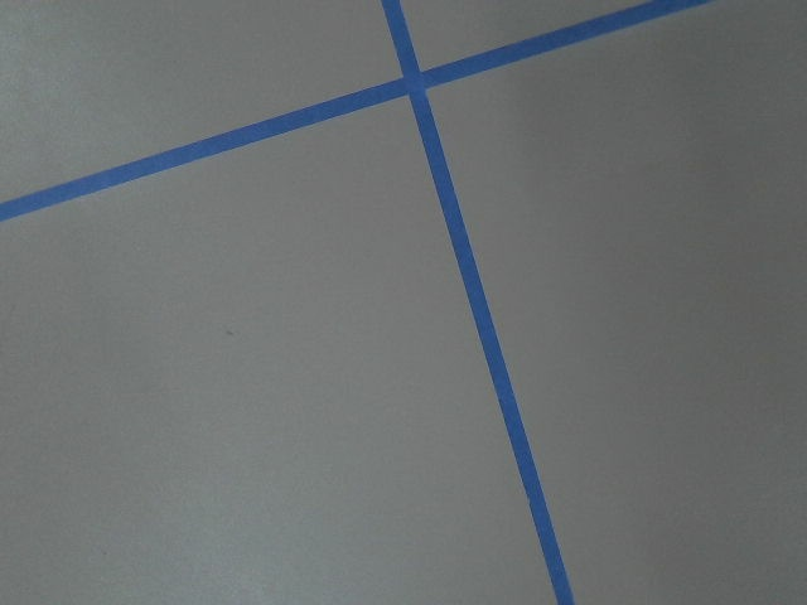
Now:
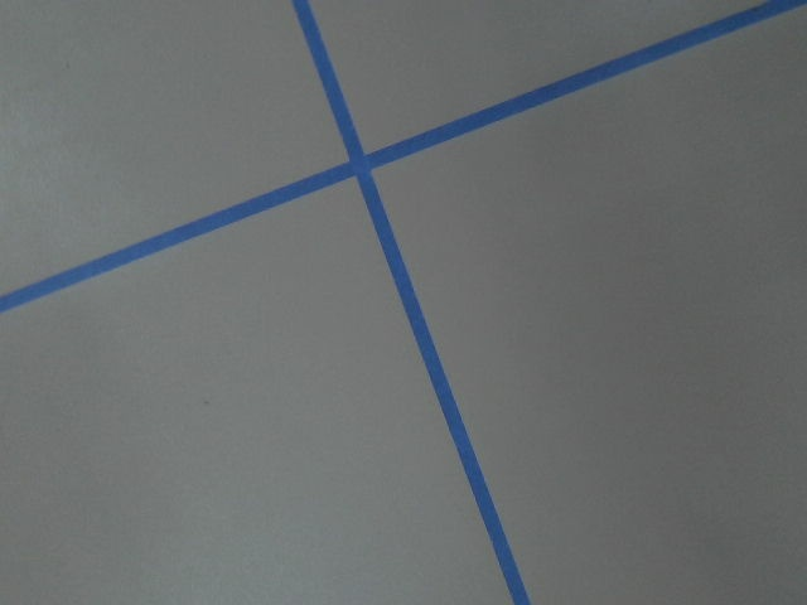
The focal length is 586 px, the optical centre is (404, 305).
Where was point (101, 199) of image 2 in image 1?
[124, 100]
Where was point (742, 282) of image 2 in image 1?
out of view
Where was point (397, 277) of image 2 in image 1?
[446, 210]
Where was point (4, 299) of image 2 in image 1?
[10, 205]
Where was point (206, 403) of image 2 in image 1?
[229, 334]
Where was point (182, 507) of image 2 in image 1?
[197, 443]
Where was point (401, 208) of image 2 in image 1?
[456, 134]
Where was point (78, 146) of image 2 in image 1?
[101, 39]
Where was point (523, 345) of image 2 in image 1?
[576, 292]
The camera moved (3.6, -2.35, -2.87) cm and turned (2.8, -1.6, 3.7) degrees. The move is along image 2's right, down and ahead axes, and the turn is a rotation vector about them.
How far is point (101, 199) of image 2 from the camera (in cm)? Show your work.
Match in image 1: (124, 100)
Lens distortion: small
Without the rotation = (124, 100) rotated by (-2.8, 1.6, -3.7) degrees = (136, 151)
Disparity in y = 151 - 199 = -48 px
Pixels from centre = 151 - 305 = -154 px
Depth = (focal length * move down - pixels from centre * move ahead) / disparity = (586 * (-2.35) - (-154) * (-2.87)) / (-48) = (-1377.1 - 441.98) / (-48) = -1819.08 / (-48) = 37.9 cm
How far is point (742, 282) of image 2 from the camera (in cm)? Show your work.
Match in image 1: out of view, so can't triangulate
Estimated depth: about 37.1 cm
